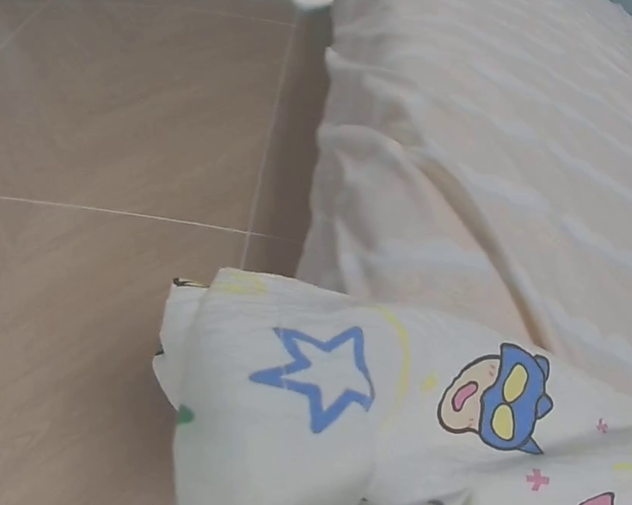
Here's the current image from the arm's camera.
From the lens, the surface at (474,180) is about 0.23 meters away.
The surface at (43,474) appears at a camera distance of 0.41 meters.
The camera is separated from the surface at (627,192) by 0.29 meters.
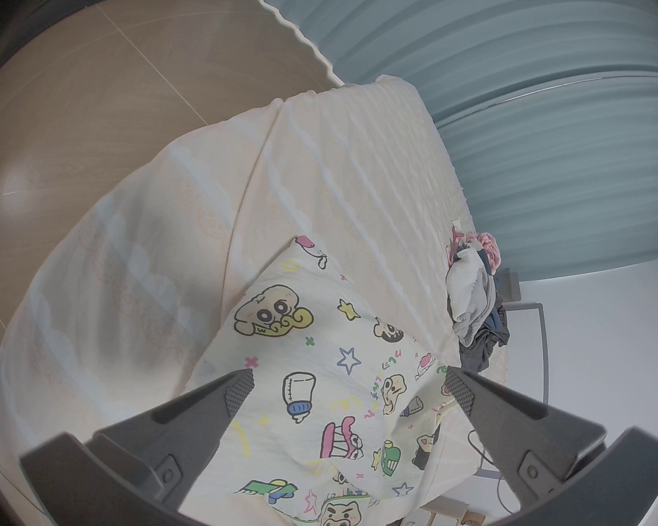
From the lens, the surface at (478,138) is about 0.97 meters away.
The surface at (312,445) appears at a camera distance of 0.12 meters.
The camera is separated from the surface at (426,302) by 0.38 meters.
